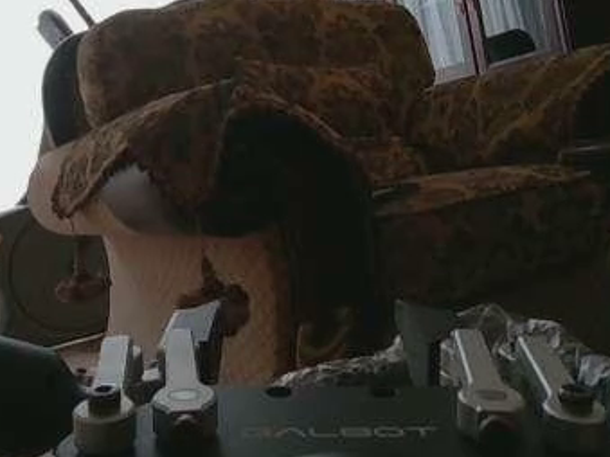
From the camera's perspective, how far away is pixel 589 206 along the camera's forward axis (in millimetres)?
1270

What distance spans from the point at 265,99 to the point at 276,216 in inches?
7.00

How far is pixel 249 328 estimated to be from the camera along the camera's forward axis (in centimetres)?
107.8

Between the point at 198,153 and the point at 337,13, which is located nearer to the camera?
the point at 198,153

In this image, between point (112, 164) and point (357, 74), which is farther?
point (357, 74)

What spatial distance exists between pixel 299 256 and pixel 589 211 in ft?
1.87

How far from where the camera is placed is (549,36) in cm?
271.9

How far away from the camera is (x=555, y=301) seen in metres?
1.33

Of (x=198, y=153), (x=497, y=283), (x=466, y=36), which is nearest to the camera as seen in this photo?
(x=198, y=153)

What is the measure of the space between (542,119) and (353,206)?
58.0 cm

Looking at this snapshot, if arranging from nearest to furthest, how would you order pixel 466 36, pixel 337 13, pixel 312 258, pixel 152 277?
pixel 312 258 < pixel 152 277 < pixel 337 13 < pixel 466 36

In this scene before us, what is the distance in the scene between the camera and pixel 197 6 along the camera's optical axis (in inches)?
64.64

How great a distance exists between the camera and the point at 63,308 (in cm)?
251.1

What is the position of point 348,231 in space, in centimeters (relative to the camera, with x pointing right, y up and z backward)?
(6.4, -0.3, -105.9)

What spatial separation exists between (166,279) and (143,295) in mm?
144

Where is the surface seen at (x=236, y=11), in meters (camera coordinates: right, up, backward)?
(-0.168, 0.534, -1.691)

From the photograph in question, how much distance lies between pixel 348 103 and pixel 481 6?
1.67m

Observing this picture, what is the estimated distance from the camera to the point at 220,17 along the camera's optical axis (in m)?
1.66

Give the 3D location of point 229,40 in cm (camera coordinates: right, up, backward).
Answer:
(-18.0, 44.9, -164.5)

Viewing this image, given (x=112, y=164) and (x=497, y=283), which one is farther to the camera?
(x=497, y=283)

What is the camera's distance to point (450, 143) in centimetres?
172.4

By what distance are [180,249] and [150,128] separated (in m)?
0.31

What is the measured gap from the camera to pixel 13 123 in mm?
3186
